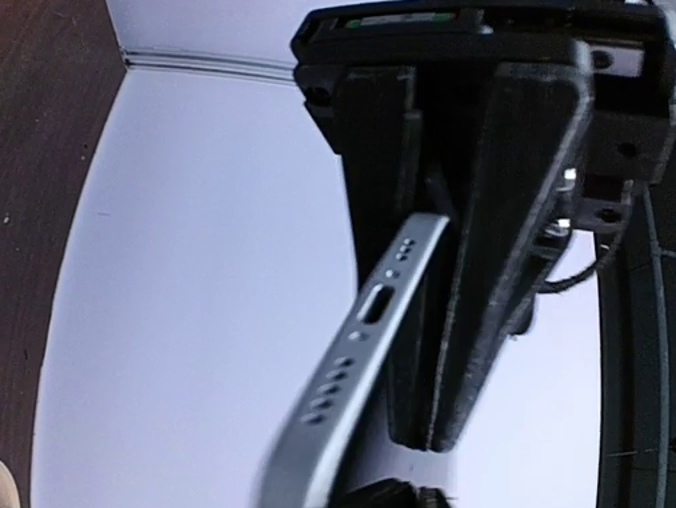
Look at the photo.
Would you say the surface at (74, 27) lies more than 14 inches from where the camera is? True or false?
true
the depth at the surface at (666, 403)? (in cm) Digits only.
187.3
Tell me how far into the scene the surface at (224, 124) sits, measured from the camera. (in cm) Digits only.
75.2
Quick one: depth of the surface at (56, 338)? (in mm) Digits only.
586
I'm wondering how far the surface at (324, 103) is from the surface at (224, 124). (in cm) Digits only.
69.0
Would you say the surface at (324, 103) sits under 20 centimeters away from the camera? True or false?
true
